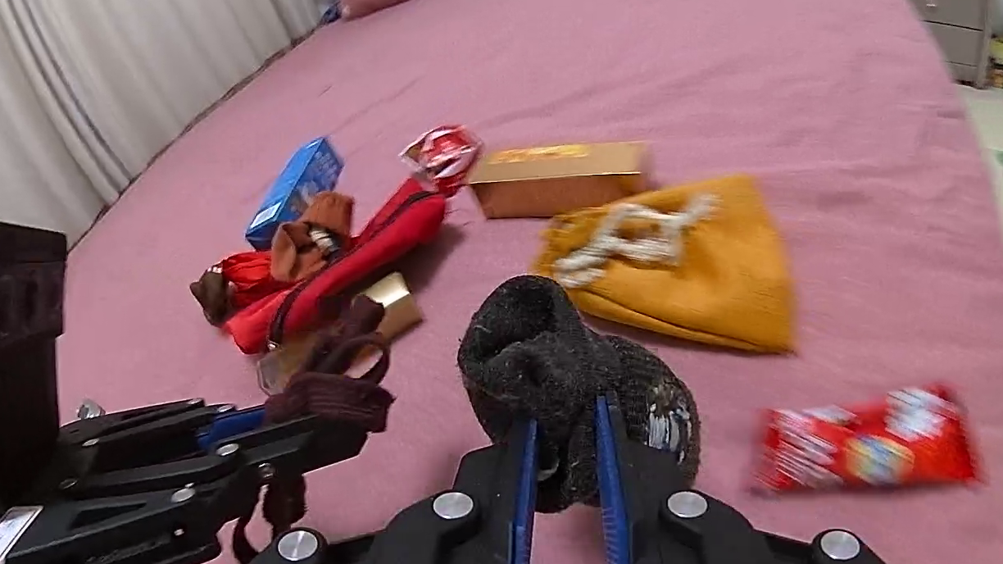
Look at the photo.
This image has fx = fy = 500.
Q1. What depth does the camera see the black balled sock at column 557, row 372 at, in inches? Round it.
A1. 4 in

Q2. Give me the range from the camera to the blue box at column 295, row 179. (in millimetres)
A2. 452 mm

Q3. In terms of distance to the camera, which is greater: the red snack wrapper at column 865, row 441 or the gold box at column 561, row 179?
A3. The gold box

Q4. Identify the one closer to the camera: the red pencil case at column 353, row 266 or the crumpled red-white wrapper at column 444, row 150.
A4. The red pencil case

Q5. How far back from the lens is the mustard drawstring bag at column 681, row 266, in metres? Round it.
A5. 0.25 m

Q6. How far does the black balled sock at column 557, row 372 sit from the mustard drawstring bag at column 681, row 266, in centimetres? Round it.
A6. 15 cm

